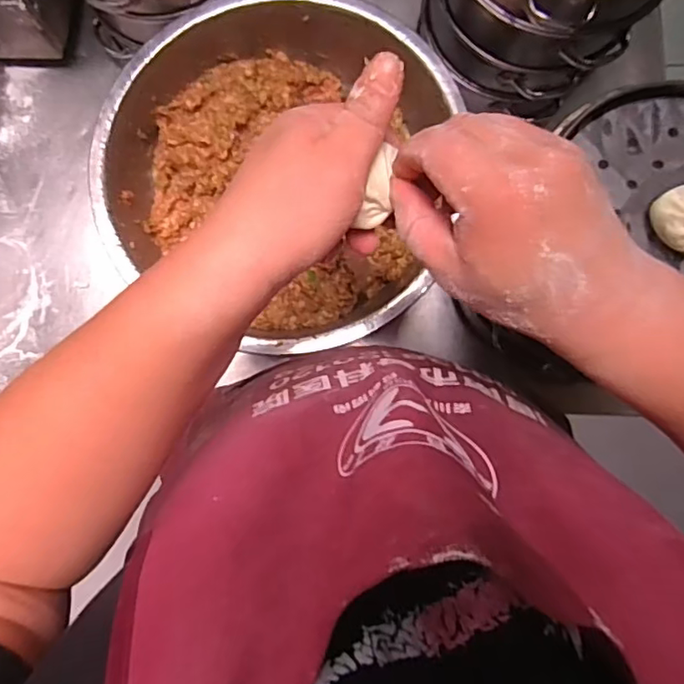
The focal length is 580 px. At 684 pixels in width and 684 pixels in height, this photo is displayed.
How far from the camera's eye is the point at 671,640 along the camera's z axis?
220 millimetres

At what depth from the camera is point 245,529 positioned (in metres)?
0.25

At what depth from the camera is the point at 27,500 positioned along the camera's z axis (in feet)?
0.86

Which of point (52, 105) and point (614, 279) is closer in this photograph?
point (614, 279)

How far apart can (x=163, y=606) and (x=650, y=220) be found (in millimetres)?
369

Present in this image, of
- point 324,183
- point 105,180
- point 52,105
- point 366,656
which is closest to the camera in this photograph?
point 366,656

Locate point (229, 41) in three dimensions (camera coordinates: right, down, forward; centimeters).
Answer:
(-11.8, -31.3, 55.7)

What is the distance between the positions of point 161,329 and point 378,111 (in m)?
0.14

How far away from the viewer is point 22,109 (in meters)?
0.62

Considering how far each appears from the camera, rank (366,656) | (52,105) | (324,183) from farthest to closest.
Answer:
(52,105) > (324,183) > (366,656)

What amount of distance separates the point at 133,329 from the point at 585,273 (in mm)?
194

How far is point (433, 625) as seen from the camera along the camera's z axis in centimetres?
23.1

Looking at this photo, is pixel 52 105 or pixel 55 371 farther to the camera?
pixel 52 105

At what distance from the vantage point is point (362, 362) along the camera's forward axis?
1.293 feet

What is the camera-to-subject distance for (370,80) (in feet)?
0.83

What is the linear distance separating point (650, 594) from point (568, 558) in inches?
1.11

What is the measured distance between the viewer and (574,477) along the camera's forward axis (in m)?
0.30

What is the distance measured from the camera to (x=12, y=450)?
10.15 inches

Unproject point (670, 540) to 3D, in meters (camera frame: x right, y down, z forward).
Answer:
(0.137, 0.081, 0.270)

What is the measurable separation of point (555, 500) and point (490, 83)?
0.46 metres

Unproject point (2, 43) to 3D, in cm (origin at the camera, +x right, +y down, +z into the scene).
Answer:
(-37.7, -33.1, 57.4)

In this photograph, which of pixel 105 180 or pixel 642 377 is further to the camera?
pixel 105 180

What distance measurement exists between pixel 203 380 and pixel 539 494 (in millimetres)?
164
